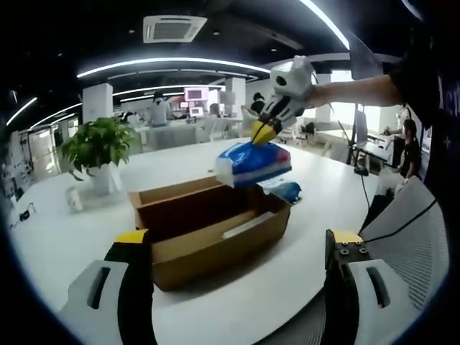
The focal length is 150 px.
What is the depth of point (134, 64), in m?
3.148
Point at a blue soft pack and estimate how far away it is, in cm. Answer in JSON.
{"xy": [246, 164], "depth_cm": 25.5}
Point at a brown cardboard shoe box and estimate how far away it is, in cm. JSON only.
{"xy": [187, 215], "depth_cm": 33.1}
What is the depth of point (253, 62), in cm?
470.2
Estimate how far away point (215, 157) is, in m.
0.864
